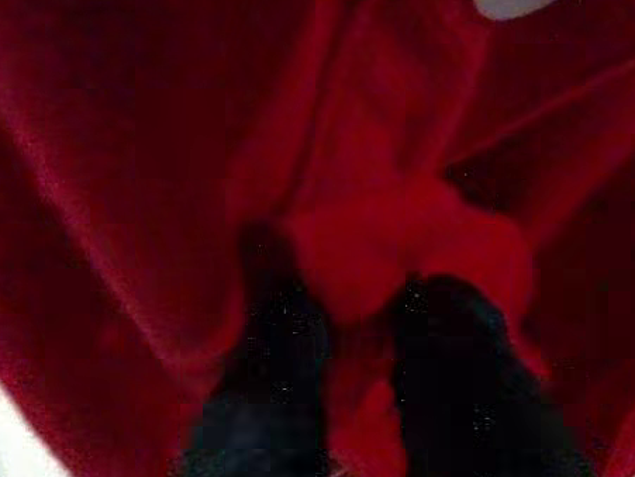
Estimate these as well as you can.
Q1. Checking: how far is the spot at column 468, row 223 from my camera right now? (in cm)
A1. 11.1 centimeters

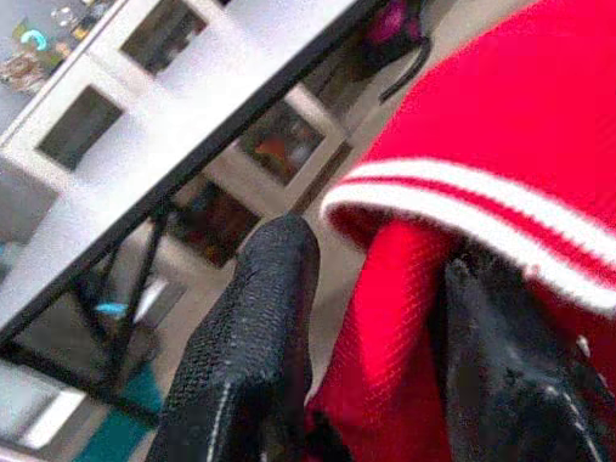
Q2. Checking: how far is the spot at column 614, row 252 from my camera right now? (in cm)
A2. 6.3 centimeters

